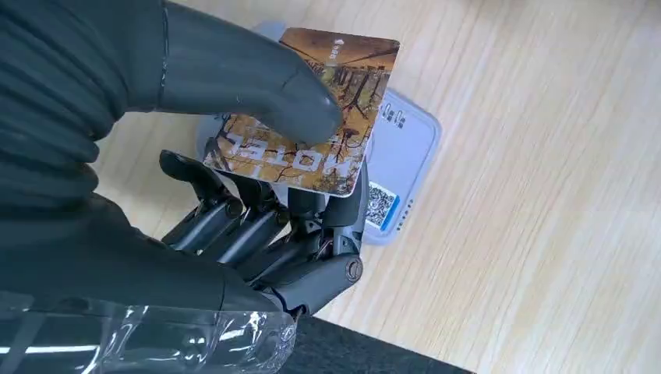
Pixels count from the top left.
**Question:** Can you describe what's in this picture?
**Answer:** A dark robotic hand holds a printed hotel card over a flat, pale device on a light wood-grain table.

**Question:** Tell me if the sensor at pixel (407, 148) is nearer to the camera than 0.3 m.
**Answer:** yep

**Question:** The sensor at pixel (407, 148) is how far from point (401, 68)? No need to be exact.
**Answer:** roughly 0.06 m

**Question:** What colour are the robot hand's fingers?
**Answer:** Black or dark grey

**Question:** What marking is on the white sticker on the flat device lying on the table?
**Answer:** It has a black-and-white QR code on it.

